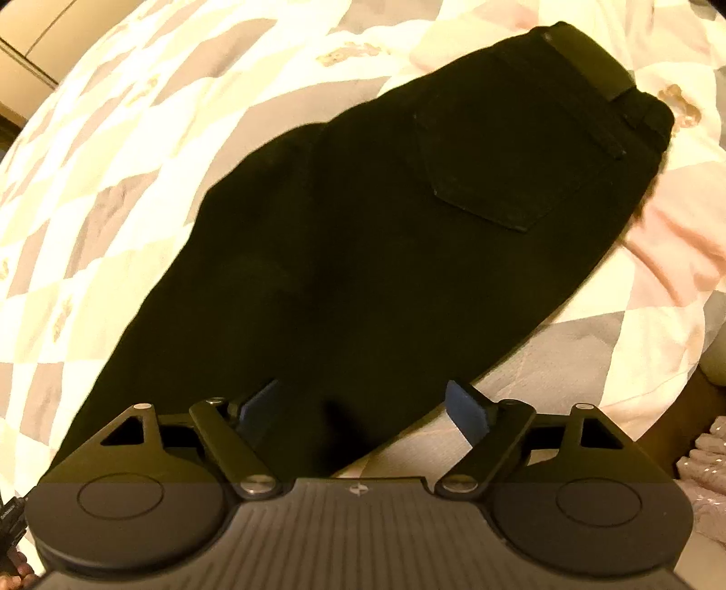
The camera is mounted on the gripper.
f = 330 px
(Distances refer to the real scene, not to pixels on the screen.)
Operator: What's the as-the-crow-flies distance from the spot at (400, 223) to the spot at (354, 424)?
Robot: 13.1 centimeters.
Operator: From the camera's viewpoint, is the spot at (311, 41) closer in than the spot at (400, 223)? Return a boolean.
Robot: False
Operator: Please estimate how far the spot at (73, 272) lies from the spot at (265, 219).
Robot: 34.6 centimeters.
Operator: The spot at (265, 219) — depth?
Robot: 23.1 centimeters.
Operator: Say whether the spot at (354, 424) sits closer to the lens than the spot at (73, 272) does. Return a boolean.
Robot: True
Operator: how far is the spot at (417, 108) from the spot at (417, 19) in real life
Robot: 20.8 centimeters.
Operator: Which one is closer to the lens, the spot at (417, 108) or the spot at (417, 19), in this image?
Robot: The spot at (417, 108).
